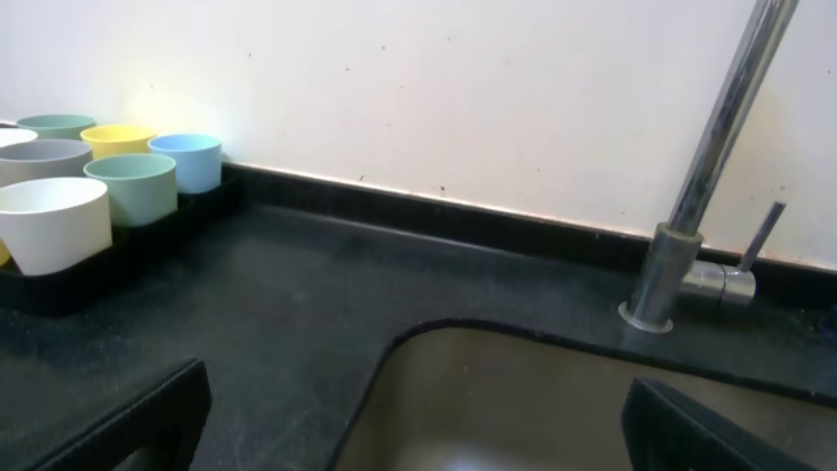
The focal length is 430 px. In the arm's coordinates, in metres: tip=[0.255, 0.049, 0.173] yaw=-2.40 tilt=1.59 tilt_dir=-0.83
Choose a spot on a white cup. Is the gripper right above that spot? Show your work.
White cup: at (55, 224)
Spot straight below the gripper: below the image
Error right in the image ≈ -0.274 m
Error up in the image ≈ 0.218 m
Image right, in the arm's axes = (cos(yaw), sin(yaw)) = (cos(-2.40), sin(-2.40)) = (-0.737, -0.675)
Image up, in the arm's axes = (-sin(yaw), cos(yaw)) = (0.675, -0.737)
Move = error right × image right + error up × image up = -0.274 × (-0.737, -0.675) + 0.218 × (0.675, -0.737) = (0.349, 0.024) m
New position = tip + move = (0.255, 0.049) + (0.349, 0.024) = (0.604, 0.073) m
Length of the move = √(0.349² + 0.024²) = 0.350 m
Lined up (within 0.02 m)? 0.350 ≥ 0.02, so no
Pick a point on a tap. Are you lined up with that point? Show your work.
Tap: at (708, 170)
Spot straight below the gripper: below the image
Error right in the image ≈ 0.229 m
Error up in the image ≈ 0.258 m
Image right, in the arm's axes = (cos(yaw), sin(yaw)) = (cos(-2.40), sin(-2.40)) = (-0.737, -0.675)
Image up, in the arm's axes = (-sin(yaw), cos(yaw)) = (0.675, -0.737)
Move = error right × image right + error up × image up = 0.229 × (-0.737, -0.675) + 0.258 × (0.675, -0.737) = (0.005, -0.345) m
New position = tip + move = (0.255, 0.049) + (0.005, -0.345) = (0.260, -0.296) m
Length of the move = √(0.005² + (-0.345)²) = 0.345 m
Lined up (within 0.02 m)? 0.345 ≥ 0.02, so no
